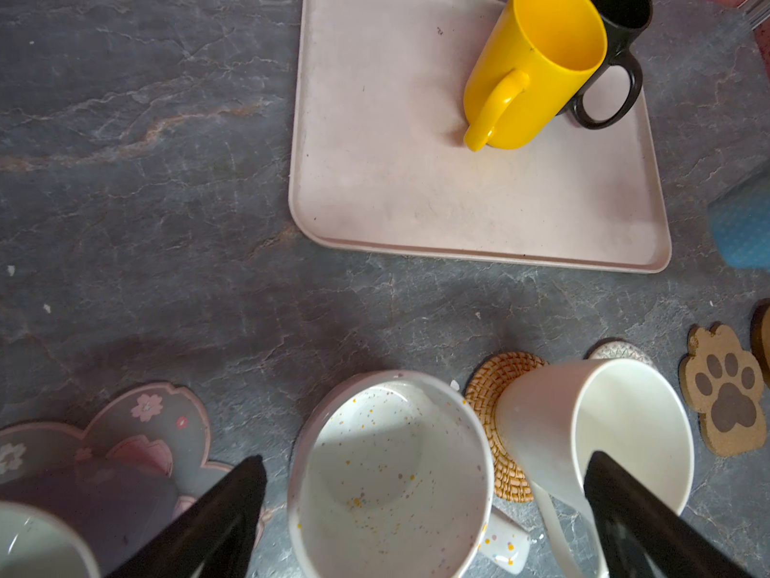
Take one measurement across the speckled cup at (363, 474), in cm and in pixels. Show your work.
True size ≈ 8.8 cm
Edges: (291, 474), (492, 474)
Size in the image = 492 − 291 = 201 px
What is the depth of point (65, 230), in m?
0.206
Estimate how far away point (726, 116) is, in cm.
45.6
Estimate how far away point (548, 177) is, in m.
0.331
